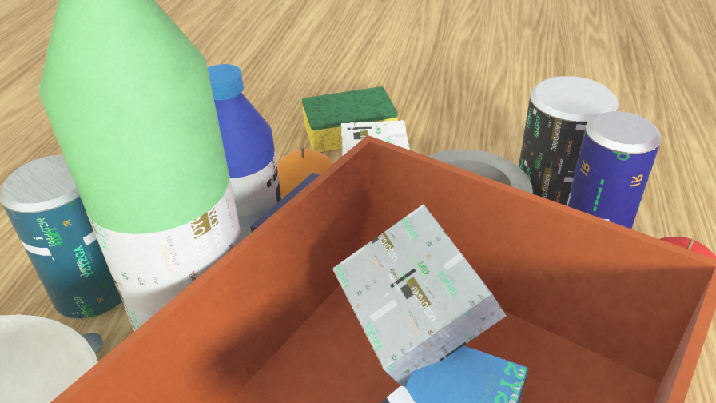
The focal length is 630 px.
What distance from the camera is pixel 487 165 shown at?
0.578 metres

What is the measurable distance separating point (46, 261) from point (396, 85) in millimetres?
470

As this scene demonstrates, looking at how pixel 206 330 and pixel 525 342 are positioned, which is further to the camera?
pixel 525 342

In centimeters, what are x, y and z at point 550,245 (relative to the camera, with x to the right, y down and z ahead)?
(13.4, 3.0, 43.6)

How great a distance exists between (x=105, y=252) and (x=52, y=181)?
10.6cm

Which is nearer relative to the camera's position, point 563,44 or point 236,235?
point 236,235

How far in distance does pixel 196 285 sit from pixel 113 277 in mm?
67

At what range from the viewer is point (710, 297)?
354 mm

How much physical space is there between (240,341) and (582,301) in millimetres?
242

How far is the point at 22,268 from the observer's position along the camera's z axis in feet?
1.835

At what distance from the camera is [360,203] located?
1.667 ft

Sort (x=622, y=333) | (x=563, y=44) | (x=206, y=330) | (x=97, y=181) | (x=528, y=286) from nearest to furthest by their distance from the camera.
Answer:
(x=97, y=181), (x=206, y=330), (x=622, y=333), (x=528, y=286), (x=563, y=44)

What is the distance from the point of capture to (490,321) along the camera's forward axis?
0.369m

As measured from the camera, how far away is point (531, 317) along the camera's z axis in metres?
0.487

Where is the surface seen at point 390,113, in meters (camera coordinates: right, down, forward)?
(0.035, -0.094, 0.672)

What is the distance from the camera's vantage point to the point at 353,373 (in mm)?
461

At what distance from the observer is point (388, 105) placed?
2.246ft
